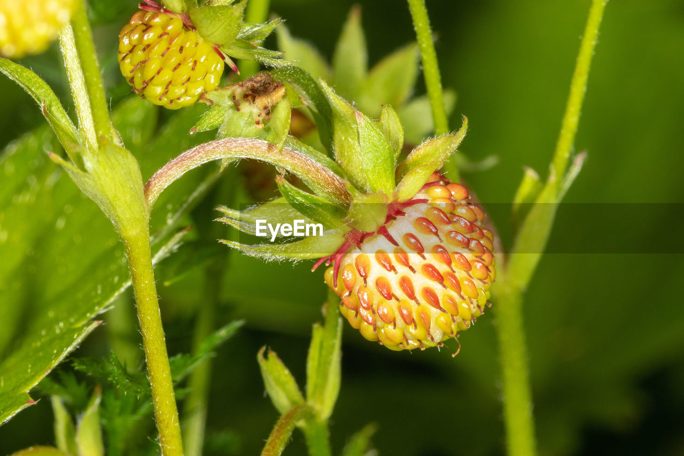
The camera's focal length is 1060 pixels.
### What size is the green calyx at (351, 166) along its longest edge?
17 millimetres

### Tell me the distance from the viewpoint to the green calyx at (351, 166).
67 millimetres

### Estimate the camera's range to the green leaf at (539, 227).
79 millimetres

